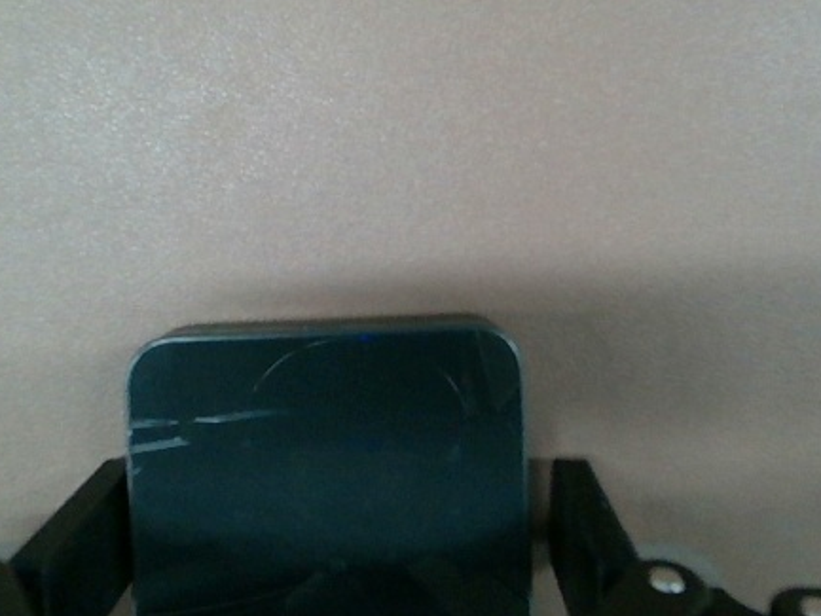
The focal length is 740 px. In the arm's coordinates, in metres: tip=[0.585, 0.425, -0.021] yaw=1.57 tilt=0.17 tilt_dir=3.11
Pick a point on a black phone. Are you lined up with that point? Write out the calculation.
Black phone: at (328, 478)
Spot straight below the gripper: (354, 480)
Gap right in the picture ≈ -0.003 m
Gap up in the picture ≈ 0.009 m
Picture right, in the arm's axes = (cos(yaw), sin(yaw)) = (cos(1.57), sin(1.57)) = (0.001, 1.000)
Picture up, in the arm's axes = (-sin(yaw), cos(yaw)) = (-1.000, 0.001)
Move = gap right × picture right + gap up × picture up = -0.003 × (0.001, 1.000) + 0.009 × (-1.000, 0.001) = (-0.009, -0.003) m
Target = tip + move = (0.585, 0.425) + (-0.009, -0.003) = (0.576, 0.422) m
Length of the move = √((-0.009)² + (-0.003)²) = 0.009 m
Lined up (within 0.02 m)? 0.009 < 0.02, so yes
